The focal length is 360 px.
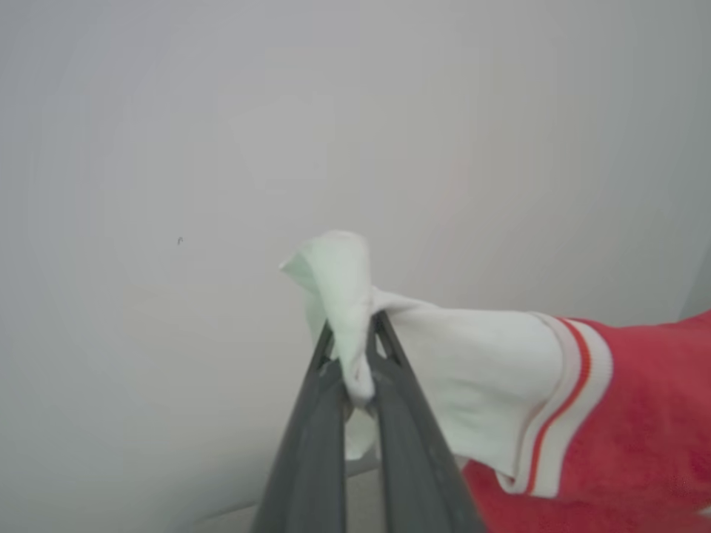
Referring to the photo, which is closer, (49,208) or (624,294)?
(49,208)

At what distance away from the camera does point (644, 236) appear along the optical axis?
1.707ft

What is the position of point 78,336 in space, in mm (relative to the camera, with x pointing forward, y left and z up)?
(413, 318, -80)

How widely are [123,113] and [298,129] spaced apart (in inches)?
6.22

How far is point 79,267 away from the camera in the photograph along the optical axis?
14.99 inches

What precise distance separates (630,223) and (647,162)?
0.088 m

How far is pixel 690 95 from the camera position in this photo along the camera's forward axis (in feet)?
1.414

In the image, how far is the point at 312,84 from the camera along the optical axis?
0.343 m

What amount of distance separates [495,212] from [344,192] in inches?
7.59

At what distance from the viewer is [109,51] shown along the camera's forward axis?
0.983ft

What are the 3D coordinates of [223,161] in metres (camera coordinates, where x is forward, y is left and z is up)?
(0.358, 0.131, 0.104)

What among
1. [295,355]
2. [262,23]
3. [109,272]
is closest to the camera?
[262,23]

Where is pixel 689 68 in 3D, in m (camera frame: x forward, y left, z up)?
(0.416, -0.411, 0.244)

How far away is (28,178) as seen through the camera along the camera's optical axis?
330 millimetres

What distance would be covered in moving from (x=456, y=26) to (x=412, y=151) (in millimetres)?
127

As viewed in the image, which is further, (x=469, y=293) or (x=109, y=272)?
(x=469, y=293)

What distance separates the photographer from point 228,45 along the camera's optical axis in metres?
0.316

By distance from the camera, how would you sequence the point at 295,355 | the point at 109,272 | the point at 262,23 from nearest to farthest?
the point at 262,23 < the point at 109,272 < the point at 295,355

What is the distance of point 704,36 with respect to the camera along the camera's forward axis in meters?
0.403

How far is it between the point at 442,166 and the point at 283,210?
0.184 metres

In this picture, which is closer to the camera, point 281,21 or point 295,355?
point 281,21

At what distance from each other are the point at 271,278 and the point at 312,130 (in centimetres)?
17.4

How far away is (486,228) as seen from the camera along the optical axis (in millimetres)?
455
